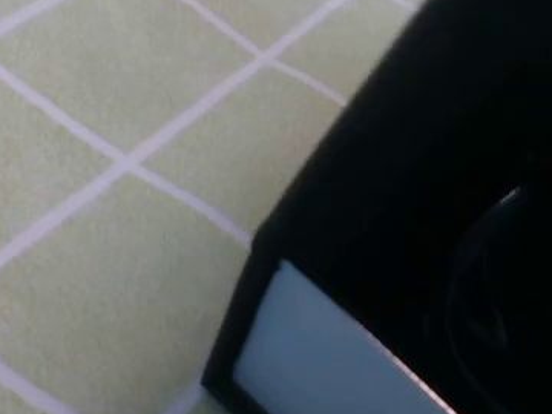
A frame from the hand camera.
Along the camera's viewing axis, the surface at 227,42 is 8.6 inches out.
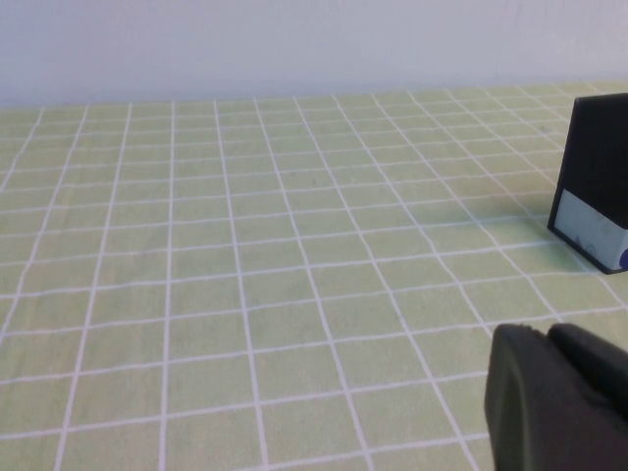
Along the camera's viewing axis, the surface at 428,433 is 11.9 inches out.
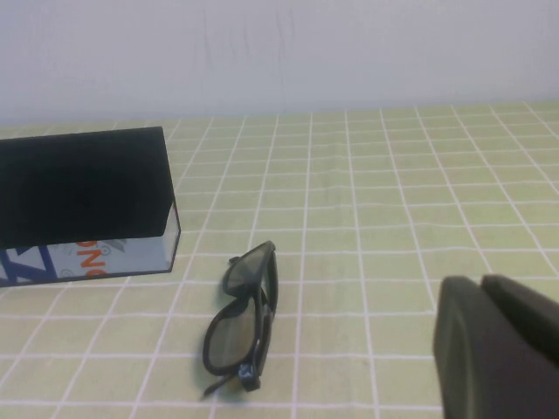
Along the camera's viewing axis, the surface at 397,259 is 17.3 inches out.
